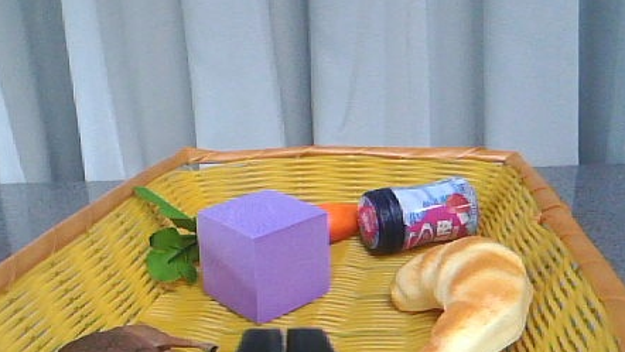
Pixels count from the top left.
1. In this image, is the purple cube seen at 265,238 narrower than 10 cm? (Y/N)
Y.
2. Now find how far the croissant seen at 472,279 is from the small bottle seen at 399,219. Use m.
Around 0.143 m.
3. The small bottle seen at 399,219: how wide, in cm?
Around 4.1 cm.
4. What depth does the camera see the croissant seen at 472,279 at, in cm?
Around 34.9 cm.
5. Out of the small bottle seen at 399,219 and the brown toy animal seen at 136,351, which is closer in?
The brown toy animal.
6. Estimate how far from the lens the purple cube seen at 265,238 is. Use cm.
Around 40.0 cm.
